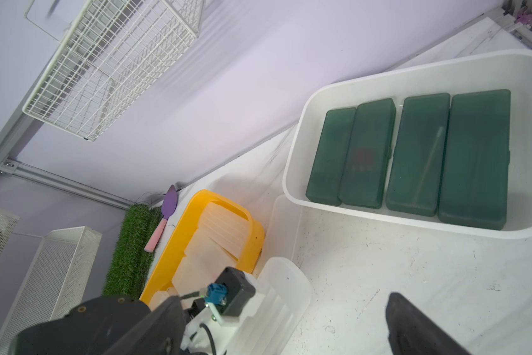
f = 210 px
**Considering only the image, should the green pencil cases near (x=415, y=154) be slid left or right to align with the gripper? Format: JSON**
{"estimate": "left"}

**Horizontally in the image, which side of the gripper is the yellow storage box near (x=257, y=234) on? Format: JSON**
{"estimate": "left"}

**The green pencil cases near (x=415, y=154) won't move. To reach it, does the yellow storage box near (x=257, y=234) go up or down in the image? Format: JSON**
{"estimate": "up"}

